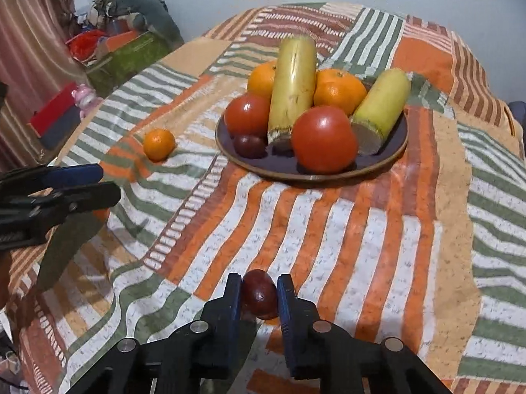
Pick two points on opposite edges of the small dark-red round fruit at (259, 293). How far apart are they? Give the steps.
Physical size ~ 2.7 cm
Edges: (259, 269), (259, 319)
Apparent size = 319 - 269 = 50 px
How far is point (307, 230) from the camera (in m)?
0.14
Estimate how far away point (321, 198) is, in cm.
16.3
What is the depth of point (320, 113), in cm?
14.4
